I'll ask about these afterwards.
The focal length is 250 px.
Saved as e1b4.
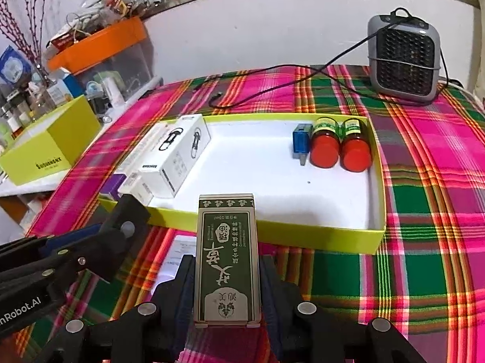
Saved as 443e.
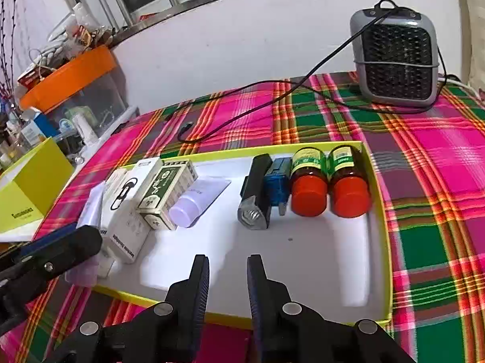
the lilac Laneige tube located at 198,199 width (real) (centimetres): 2.5
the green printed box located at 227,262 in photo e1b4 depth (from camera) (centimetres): 11.5
